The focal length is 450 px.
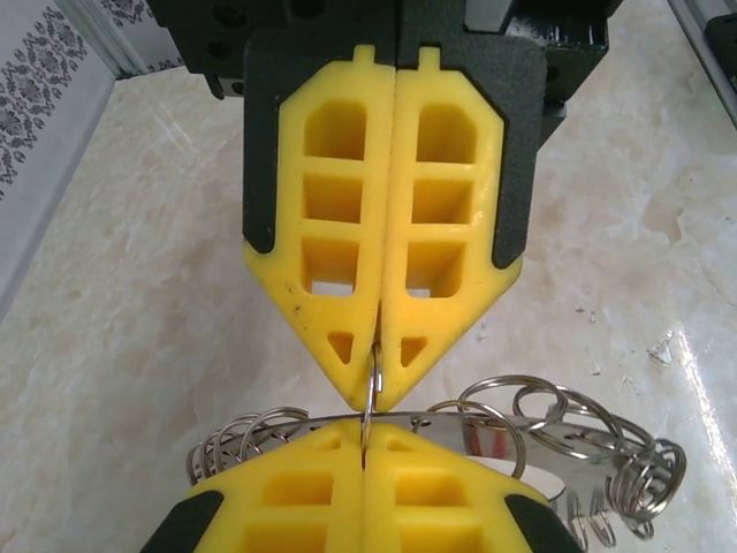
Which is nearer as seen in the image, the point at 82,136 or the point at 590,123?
the point at 590,123

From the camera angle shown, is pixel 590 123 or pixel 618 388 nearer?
pixel 618 388

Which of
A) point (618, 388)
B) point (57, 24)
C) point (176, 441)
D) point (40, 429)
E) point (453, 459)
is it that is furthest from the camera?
point (57, 24)

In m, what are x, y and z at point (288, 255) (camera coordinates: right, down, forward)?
(-0.013, -0.005, 0.082)

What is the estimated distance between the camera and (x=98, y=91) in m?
0.68

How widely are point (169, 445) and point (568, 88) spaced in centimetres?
36.1

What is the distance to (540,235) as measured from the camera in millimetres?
361

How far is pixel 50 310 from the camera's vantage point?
46.5cm

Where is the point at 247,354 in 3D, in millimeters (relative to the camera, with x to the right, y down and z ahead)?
(-95, 62, 377)

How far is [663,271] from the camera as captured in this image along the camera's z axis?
321mm

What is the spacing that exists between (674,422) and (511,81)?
0.929ft

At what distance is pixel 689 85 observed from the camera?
396 mm

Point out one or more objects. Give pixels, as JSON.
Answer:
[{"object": "keyring", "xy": [553, 432]}]

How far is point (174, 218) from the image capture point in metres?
0.48

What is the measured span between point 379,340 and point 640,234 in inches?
13.05

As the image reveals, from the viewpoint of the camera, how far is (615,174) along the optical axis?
0.37 meters

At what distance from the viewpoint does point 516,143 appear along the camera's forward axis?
0.262 feet

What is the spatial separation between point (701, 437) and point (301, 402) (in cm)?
26.0
